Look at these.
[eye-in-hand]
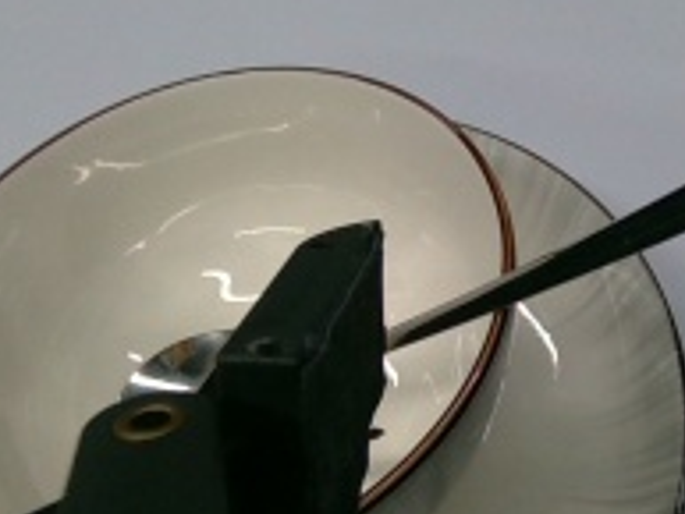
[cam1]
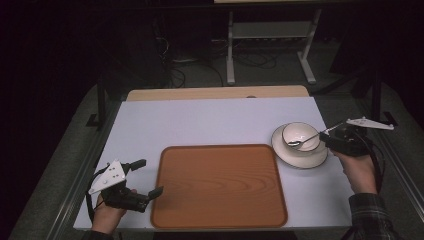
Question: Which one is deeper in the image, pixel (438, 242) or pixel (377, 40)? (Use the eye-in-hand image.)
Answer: pixel (377, 40)

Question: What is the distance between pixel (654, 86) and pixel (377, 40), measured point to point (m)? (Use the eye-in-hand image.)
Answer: 0.106

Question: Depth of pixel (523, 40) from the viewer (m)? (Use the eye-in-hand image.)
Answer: 0.278

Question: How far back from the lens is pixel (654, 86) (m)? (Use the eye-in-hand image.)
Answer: 0.251

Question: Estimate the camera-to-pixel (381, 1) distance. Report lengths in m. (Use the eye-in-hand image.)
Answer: 0.310

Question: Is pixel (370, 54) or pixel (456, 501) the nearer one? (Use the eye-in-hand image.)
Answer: pixel (456, 501)

